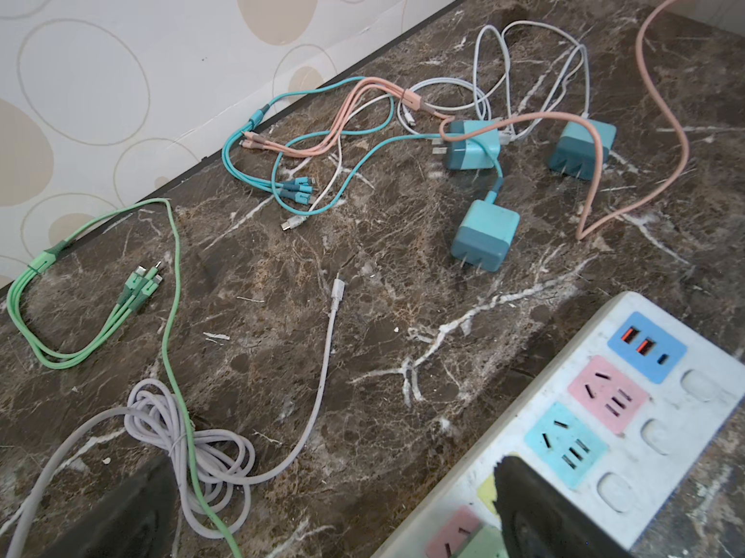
1. Suppose the photo is turned upside down. Does the white power strip end up nearer the top than the teal plug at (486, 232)?
A. yes
B. no
A.
2. If things can only be pushed leftward in the camera's view, which of the teal plug or the white power strip should be pushed to widen the gap between them?
A. the teal plug
B. the white power strip
A.
3. To decrease the gap between the white power strip and the teal plug by moving only the white power strip, do I sweep it left or right in the image?
A. left
B. right
A.
